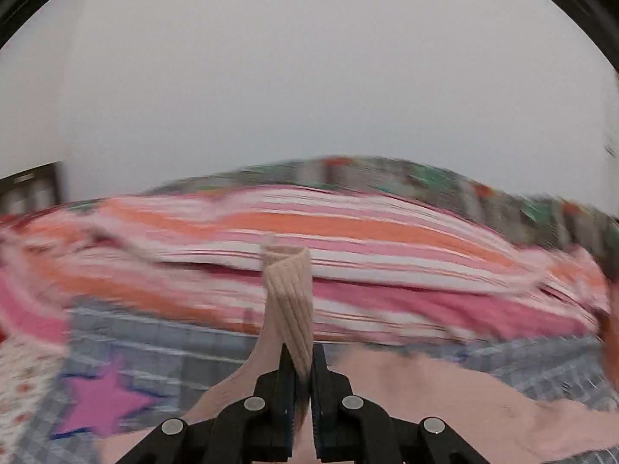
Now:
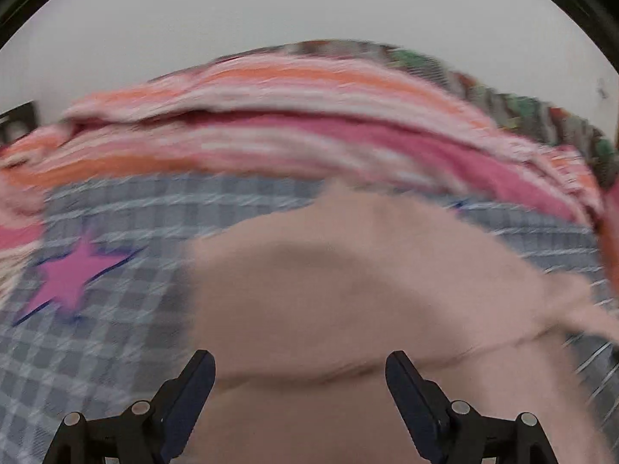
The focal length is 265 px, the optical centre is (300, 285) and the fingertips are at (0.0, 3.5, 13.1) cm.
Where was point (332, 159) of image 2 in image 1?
[345, 321]
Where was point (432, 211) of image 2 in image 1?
[437, 365]
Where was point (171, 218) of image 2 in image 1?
[198, 372]
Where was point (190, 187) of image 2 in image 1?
[214, 344]
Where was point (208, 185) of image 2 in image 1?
[231, 346]
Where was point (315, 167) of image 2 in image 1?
[329, 329]
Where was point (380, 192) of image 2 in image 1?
[389, 351]
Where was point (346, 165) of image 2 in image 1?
[359, 327]
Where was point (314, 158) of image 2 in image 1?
[329, 320]
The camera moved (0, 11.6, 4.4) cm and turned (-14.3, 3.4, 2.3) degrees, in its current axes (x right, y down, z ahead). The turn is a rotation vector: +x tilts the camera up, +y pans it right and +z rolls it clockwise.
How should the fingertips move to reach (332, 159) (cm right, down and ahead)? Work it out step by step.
In image 1: (345, 321)
Lens distortion: too large to triangulate
Estimated depth ≈ 29.4 cm
Right of the camera ≈ 3.8 cm
Down from the camera ≈ -15.3 cm
Offset = (right, down, depth) − fingertips = (3.8, -15.3, 29.4) − (0.0, 3.5, 13.1) = (3.8, -18.8, 16.3) cm
Between the fingers? no
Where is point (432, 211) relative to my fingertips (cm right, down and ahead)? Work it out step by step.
In image 1: (437, 365)
Lens distortion: too large to triangulate
Estimated depth ≈ 28.8 cm
Right of the camera ≈ 16.2 cm
Down from the camera ≈ -9.0 cm
Offset = (right, down, depth) − fingertips = (16.2, -9.0, 28.8) − (0.0, 3.5, 13.1) = (16.2, -12.5, 15.7) cm
Between the fingers? no
